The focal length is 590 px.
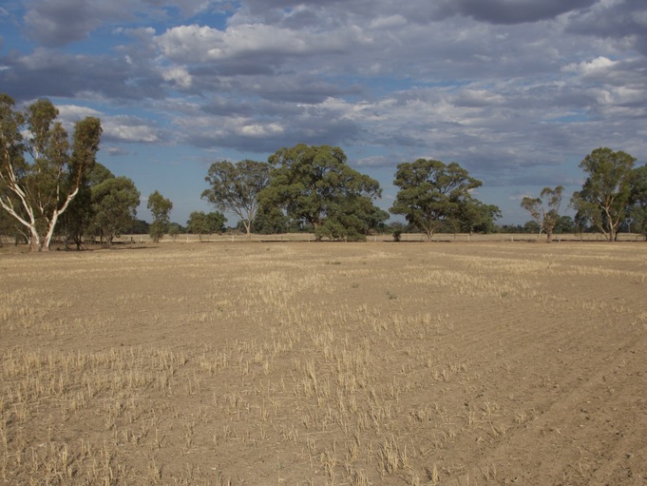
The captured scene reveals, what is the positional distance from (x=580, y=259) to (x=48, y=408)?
4806 centimetres

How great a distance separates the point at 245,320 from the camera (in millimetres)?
17923

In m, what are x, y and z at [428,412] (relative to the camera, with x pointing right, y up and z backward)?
(1.56, -2.52, -8.55)

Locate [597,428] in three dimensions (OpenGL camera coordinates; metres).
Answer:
(3.60, -2.45, -7.57)

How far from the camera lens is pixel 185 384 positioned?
10.4 meters

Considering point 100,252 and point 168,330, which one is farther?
point 100,252

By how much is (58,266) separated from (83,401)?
36.4m

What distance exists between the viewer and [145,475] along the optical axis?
21.4ft

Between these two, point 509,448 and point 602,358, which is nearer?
point 509,448

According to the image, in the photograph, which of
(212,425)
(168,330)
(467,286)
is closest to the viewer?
(212,425)

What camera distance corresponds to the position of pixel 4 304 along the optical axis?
2105cm

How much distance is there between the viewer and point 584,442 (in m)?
7.08

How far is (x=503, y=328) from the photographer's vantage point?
1552 centimetres

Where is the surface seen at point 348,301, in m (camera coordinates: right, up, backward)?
(0.94, -2.26, -22.28)

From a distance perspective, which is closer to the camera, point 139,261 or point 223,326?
point 223,326

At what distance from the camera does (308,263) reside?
148 feet

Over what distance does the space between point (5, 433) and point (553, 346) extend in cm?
1077

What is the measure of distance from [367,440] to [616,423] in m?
3.38

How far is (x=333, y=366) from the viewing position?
458 inches

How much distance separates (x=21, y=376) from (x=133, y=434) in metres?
4.50

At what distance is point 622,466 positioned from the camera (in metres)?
6.31

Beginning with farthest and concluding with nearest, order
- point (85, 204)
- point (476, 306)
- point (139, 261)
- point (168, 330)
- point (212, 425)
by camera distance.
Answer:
point (85, 204), point (139, 261), point (476, 306), point (168, 330), point (212, 425)

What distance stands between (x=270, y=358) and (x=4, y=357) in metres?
5.76
